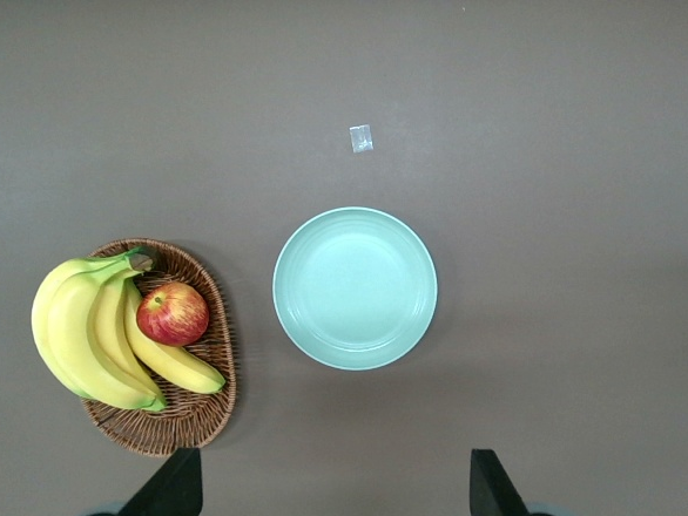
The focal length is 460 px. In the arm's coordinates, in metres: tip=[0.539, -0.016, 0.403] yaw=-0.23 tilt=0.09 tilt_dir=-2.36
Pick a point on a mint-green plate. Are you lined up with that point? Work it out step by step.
Mint-green plate: at (356, 287)
Spot straight below the gripper: (374, 281)
Offset right in the image ≈ -0.022 m
Offset up in the image ≈ -0.006 m
Image right, in the arm's axes = (cos(yaw), sin(yaw)) = (cos(-0.23), sin(-0.23)) = (0.974, -0.228)
Image up, in the arm's axes = (-sin(yaw), cos(yaw)) = (0.228, 0.974)
Move = offset right × image right + offset up × image up = -0.022 × (0.974, -0.228) + (-0.006) × (0.228, 0.974) = (-0.023, -0.001) m
Target = tip + move = (0.539, -0.016) + (-0.023, -0.001) = (0.516, -0.017) m
Distance to move = √((-0.023)² + (-0.001)²) = 0.023 m
Lined up (within 0.02 m)? 0.023 ≥ 0.02, so no
